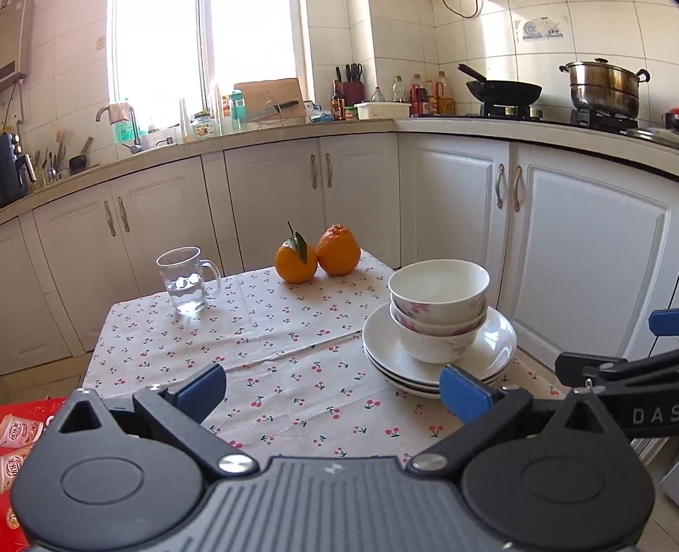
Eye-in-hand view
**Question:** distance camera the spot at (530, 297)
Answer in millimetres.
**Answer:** approximately 937 mm

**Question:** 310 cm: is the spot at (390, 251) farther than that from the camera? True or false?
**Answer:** false

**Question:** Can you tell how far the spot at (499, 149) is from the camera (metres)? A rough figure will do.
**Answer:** approximately 0.88 m

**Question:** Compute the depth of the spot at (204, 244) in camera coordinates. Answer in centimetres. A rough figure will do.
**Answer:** approximately 122 cm

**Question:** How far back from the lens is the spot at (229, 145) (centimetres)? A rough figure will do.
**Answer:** approximately 109 cm

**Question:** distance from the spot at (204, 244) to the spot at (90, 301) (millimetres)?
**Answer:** approximately 566 mm

